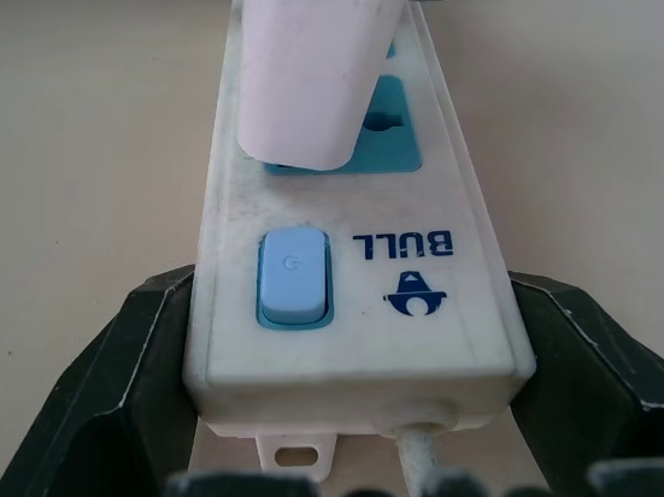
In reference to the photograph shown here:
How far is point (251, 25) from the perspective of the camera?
0.255 ft

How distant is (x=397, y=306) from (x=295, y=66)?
0.044 meters

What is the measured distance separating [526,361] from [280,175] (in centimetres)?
5.5

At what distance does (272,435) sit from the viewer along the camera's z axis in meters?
0.088

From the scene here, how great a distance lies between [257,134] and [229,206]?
1.5 centimetres

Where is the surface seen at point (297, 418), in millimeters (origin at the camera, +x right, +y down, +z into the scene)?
(-6, 29, 81)

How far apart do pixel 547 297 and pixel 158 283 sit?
2.57 inches

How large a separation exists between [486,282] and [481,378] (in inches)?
0.65

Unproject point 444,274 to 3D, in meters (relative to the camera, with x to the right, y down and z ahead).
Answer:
(0.019, 0.005, 0.083)

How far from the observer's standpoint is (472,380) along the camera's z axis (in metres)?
0.074

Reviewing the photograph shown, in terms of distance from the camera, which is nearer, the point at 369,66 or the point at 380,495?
the point at 380,495

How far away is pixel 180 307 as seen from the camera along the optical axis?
79 millimetres

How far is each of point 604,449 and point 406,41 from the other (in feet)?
0.357

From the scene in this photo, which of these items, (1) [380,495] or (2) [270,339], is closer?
(1) [380,495]

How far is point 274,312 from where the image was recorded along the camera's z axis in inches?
3.03

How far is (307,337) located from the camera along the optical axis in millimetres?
76

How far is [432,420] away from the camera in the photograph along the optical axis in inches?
3.28

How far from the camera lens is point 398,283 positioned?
8.2 cm

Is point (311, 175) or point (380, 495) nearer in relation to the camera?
point (380, 495)

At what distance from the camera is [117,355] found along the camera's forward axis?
63mm

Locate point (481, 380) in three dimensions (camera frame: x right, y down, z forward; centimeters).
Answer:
(2.3, 2.0, 7.4)
